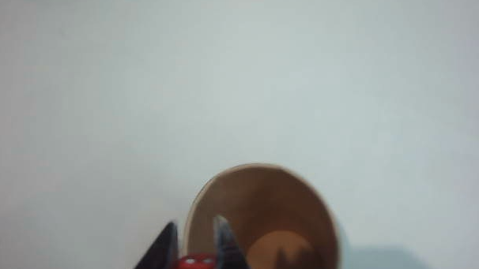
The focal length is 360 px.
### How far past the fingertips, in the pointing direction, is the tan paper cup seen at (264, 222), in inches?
~3.7 inches

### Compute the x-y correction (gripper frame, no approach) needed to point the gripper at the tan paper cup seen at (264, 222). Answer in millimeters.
right 29 millimeters, then down 123 millimeters

